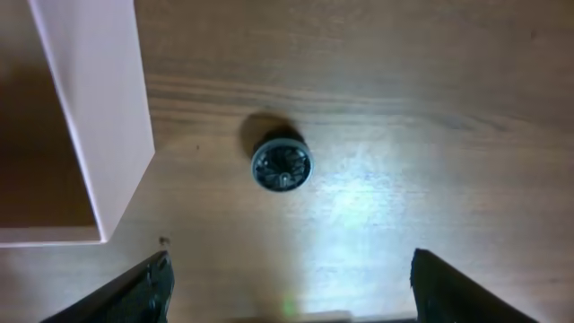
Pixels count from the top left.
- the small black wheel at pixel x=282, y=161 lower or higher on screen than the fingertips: higher
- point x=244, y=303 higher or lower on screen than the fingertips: lower
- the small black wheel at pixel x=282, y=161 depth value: 23.7 cm
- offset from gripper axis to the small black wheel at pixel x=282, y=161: left: 0.3 cm and down: 2.8 cm
